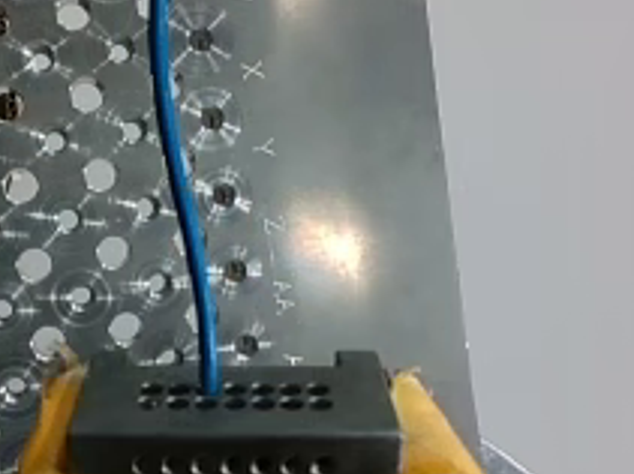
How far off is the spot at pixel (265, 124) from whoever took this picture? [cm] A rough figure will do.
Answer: The estimated depth of the spot at pixel (265, 124) from the camera is 24 cm.
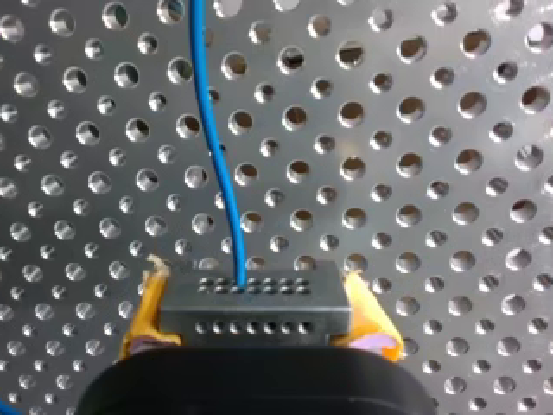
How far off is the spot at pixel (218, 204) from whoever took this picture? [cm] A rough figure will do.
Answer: The estimated depth of the spot at pixel (218, 204) from the camera is 21 cm.
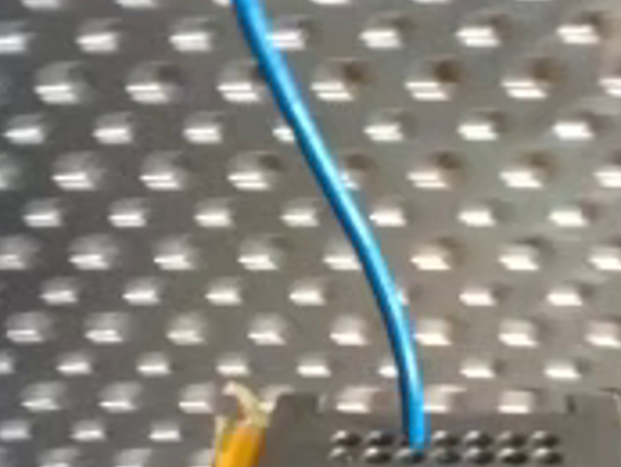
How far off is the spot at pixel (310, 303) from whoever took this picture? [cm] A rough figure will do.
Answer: The estimated depth of the spot at pixel (310, 303) from the camera is 25 cm.
